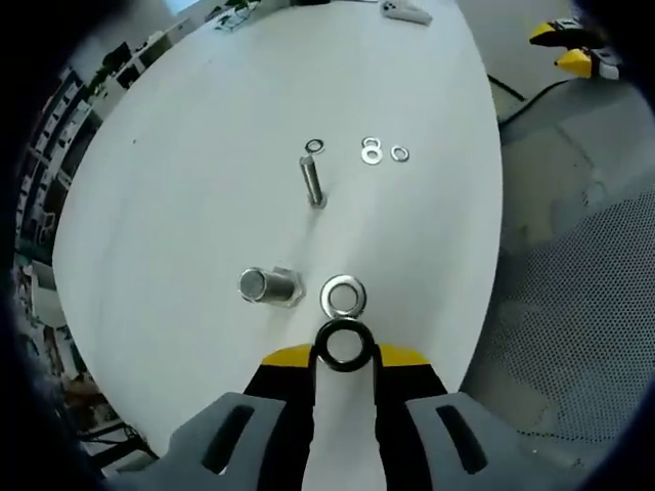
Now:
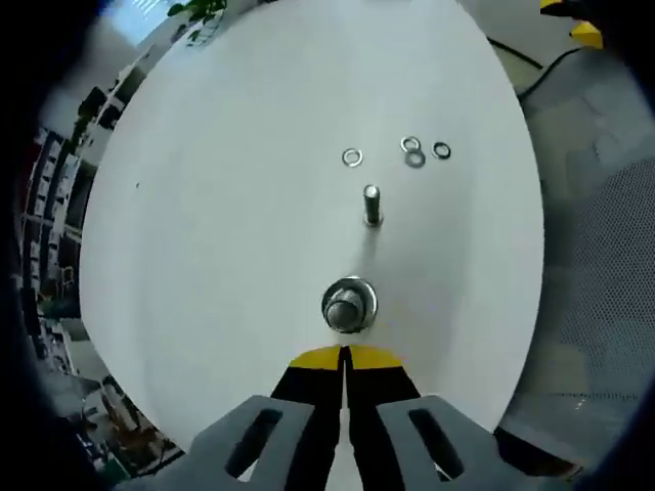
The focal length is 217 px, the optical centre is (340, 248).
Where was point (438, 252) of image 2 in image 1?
[377, 241]
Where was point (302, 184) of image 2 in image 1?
[267, 167]
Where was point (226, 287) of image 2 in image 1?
[186, 247]
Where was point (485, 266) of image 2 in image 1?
[428, 263]
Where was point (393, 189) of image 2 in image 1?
[345, 179]
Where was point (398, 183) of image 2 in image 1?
[351, 175]
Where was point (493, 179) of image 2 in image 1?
[452, 184]
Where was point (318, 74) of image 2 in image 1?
[310, 76]
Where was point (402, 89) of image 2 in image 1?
[381, 96]
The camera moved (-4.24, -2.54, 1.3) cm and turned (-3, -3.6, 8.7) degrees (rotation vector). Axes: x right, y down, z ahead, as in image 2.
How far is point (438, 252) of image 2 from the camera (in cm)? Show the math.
In image 1: (377, 241)
Lens distortion: too large to triangulate
Depth ≈ 17.5 cm
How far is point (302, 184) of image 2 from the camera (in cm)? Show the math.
In image 1: (267, 167)
Lens distortion: too large to triangulate
Depth ≈ 19.9 cm
